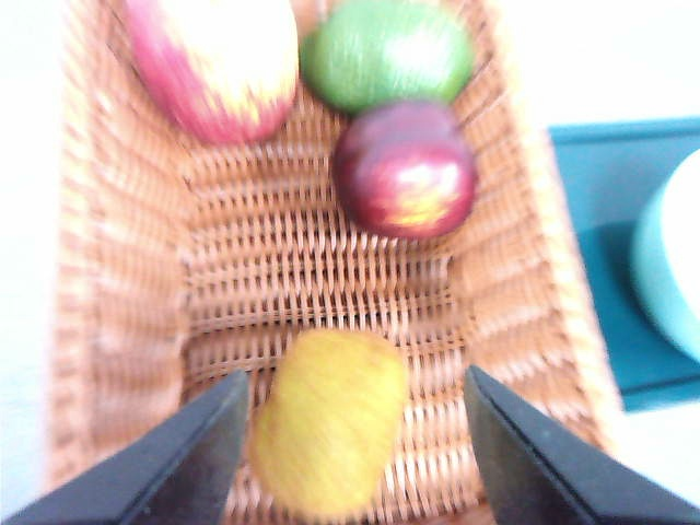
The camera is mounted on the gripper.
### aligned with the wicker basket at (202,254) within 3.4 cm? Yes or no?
no

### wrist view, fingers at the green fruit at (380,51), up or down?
up

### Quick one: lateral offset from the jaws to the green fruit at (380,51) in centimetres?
0.9 cm right

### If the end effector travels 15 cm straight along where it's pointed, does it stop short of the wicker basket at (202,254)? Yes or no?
no

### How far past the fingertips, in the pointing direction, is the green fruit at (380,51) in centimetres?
approx. 13.9 cm

